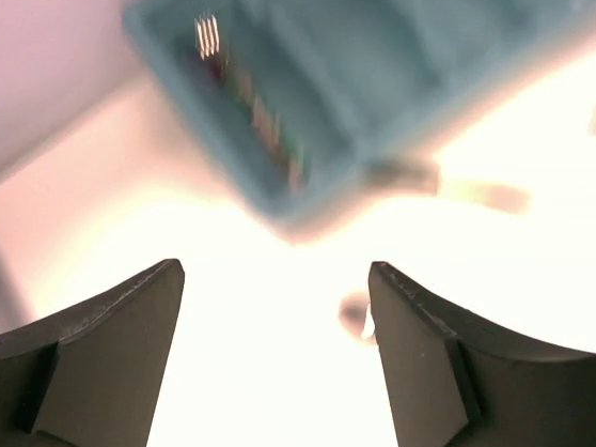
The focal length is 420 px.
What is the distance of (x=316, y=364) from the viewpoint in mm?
434

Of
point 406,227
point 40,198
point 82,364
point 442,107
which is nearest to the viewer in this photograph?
point 82,364

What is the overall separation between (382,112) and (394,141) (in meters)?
0.098

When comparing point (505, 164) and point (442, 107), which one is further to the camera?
point (505, 164)

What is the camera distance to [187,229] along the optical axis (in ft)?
1.550

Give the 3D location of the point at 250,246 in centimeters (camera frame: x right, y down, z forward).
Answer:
(-5.3, 2.5, 46.2)

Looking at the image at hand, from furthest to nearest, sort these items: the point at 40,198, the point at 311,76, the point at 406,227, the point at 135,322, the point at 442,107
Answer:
the point at 40,198
the point at 406,227
the point at 311,76
the point at 442,107
the point at 135,322

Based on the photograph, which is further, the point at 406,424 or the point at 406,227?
the point at 406,227

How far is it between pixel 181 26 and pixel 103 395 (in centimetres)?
47.2

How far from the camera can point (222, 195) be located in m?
0.476

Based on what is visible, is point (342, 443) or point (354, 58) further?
point (354, 58)

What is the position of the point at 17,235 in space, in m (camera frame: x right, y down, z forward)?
(-0.337, 0.015, 0.492)

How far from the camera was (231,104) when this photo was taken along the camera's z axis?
1.555 feet

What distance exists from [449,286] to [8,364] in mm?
428

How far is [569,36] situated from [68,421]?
584 millimetres

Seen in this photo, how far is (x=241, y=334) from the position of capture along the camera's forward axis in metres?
0.446

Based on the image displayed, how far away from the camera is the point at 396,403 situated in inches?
4.56

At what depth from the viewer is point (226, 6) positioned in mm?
478

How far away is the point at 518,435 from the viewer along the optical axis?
5.9cm

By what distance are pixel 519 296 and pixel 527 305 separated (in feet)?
0.035

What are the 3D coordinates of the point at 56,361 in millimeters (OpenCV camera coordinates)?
(-41, 23, 70)

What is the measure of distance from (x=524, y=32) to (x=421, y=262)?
0.776ft

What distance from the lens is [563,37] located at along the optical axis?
18.55 inches
